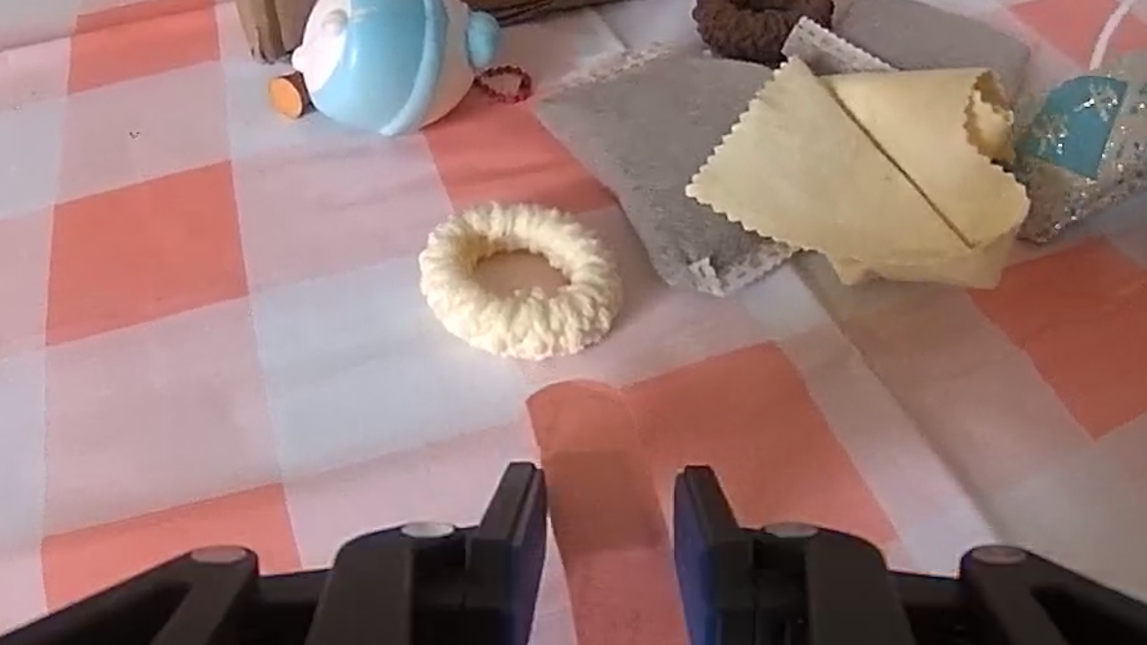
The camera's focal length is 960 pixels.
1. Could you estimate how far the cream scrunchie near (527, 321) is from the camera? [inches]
8.1in.
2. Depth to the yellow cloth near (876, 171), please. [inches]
8.6in.
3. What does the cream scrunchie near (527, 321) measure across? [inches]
1.8in.
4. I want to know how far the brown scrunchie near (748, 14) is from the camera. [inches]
11.7in.
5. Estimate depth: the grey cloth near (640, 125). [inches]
9.8in.
